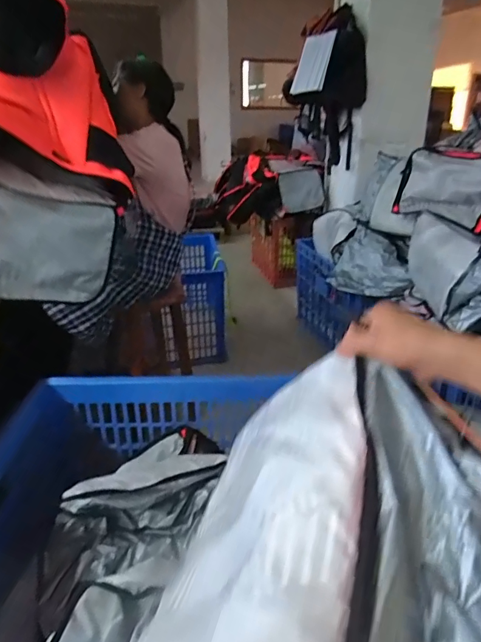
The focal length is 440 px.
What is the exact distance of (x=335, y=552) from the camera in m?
0.369

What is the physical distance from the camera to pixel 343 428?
461 millimetres

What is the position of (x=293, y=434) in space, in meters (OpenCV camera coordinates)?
(0.060, 0.125, 0.500)

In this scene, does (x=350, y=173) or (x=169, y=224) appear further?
(x=350, y=173)

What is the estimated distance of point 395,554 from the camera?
0.373m

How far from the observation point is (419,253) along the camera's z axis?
1.263 m

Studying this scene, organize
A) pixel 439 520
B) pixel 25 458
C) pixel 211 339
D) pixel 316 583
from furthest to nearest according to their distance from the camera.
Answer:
pixel 211 339
pixel 25 458
pixel 439 520
pixel 316 583

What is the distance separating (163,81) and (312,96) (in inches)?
34.97

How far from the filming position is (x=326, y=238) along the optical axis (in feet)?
6.680

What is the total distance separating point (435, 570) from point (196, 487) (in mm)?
622

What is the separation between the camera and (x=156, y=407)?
1.087 meters

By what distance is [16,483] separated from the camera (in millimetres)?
1299

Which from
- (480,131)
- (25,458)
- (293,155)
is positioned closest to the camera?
(25,458)

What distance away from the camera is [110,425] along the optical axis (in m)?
1.103

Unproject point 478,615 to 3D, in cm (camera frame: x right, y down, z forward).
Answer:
(18.1, 22.0, 34.4)

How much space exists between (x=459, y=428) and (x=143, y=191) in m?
1.100

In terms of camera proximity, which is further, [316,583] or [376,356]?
[376,356]

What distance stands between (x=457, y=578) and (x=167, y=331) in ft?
5.253

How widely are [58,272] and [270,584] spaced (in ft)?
2.859

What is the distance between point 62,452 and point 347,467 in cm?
119.3

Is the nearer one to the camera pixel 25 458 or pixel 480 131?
pixel 25 458

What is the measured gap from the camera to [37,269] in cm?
102.4

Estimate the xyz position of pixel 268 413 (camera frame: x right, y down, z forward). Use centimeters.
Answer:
(3.8, 12.0, 59.3)
